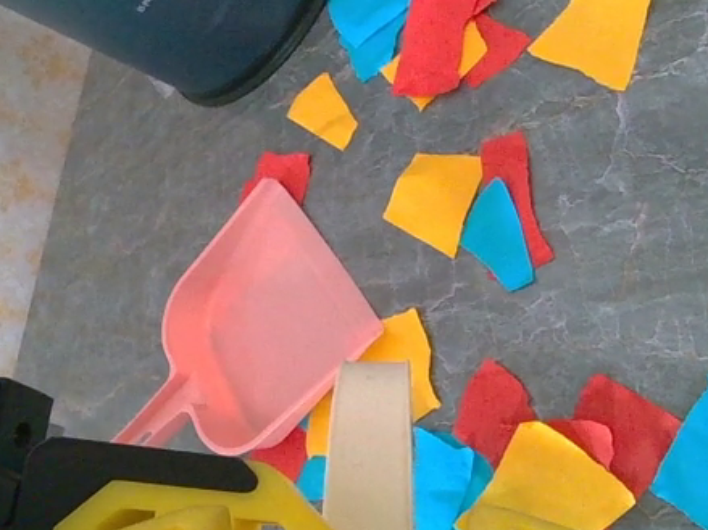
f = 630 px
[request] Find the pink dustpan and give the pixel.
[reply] (263, 327)
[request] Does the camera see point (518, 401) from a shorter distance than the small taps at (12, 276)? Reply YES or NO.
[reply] No small taps in view.
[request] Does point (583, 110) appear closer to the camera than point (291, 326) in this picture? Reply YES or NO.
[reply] YES.
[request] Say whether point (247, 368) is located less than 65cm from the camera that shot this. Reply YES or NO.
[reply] YES.
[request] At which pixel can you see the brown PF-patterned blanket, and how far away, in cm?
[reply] Can't see any brown PF-patterned blanket.
